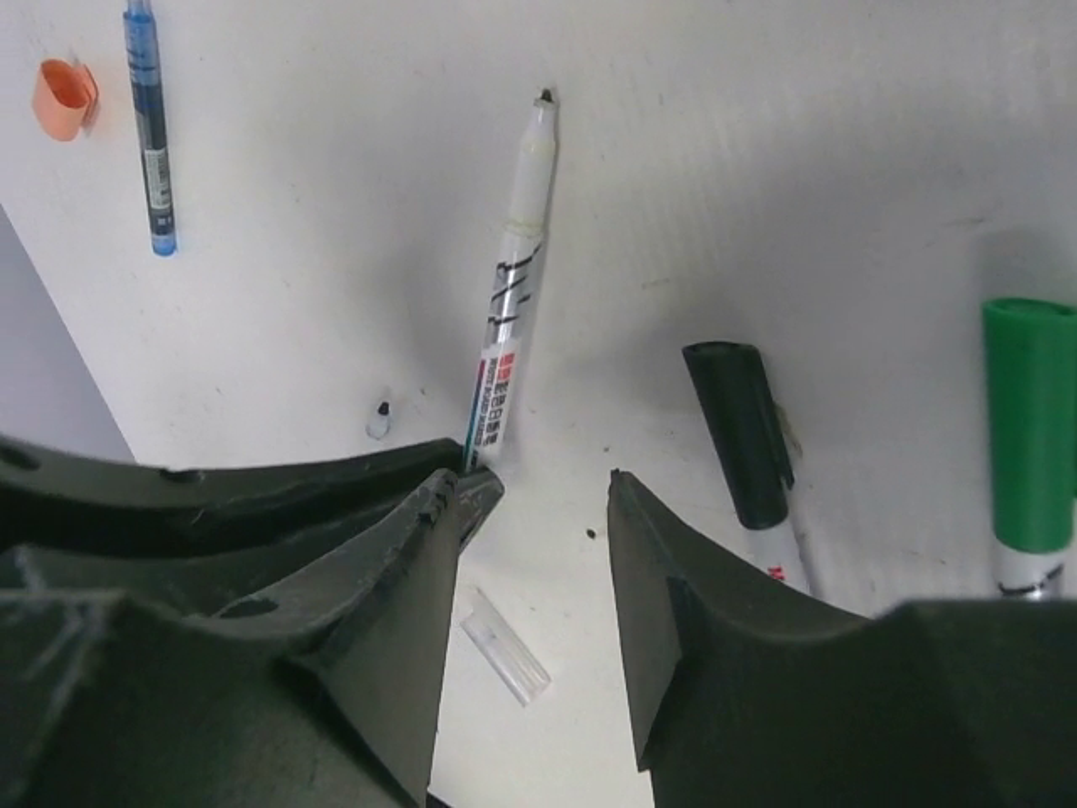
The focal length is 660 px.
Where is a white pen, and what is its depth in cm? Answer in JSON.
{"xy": [525, 228], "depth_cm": 16.2}
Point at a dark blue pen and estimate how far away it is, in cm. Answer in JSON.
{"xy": [140, 26], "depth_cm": 24.2}
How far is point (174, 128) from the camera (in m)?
0.27
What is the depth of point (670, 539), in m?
0.10
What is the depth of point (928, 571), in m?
0.13
